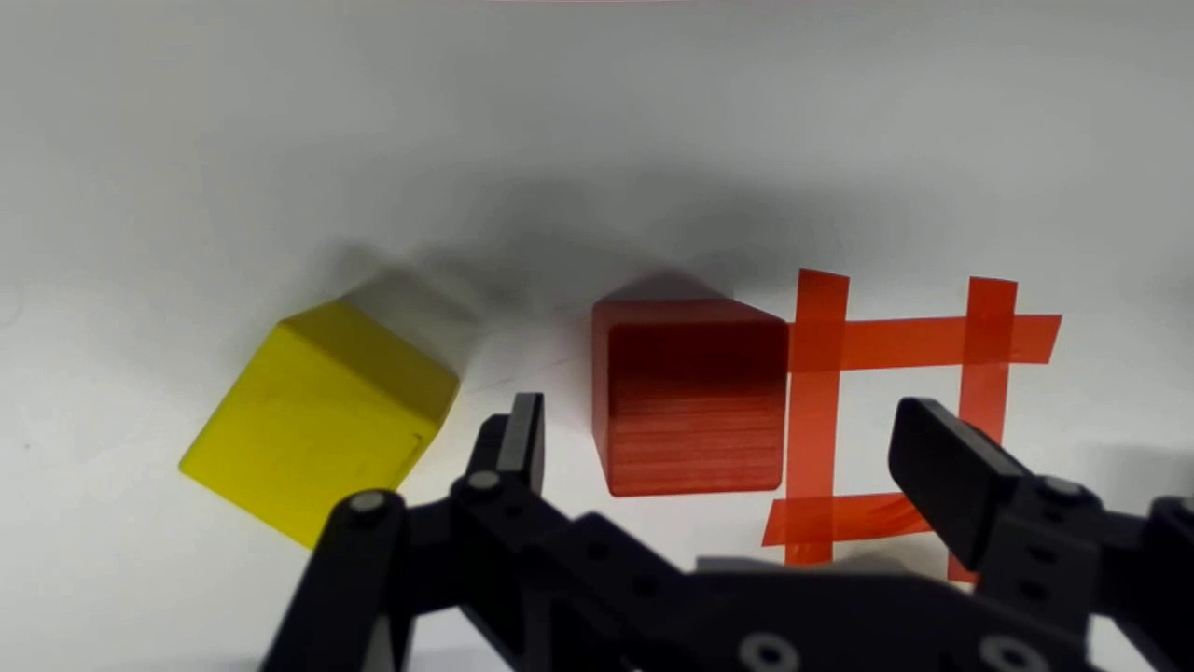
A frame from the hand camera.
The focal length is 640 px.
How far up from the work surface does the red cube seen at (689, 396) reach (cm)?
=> It's 5.2 cm tall.
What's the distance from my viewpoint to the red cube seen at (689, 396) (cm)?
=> It's about 17.1 cm away.
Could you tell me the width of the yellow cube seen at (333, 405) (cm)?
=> Best guess: 4.8 cm.
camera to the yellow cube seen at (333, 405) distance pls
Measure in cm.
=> 16.5 cm from the camera.
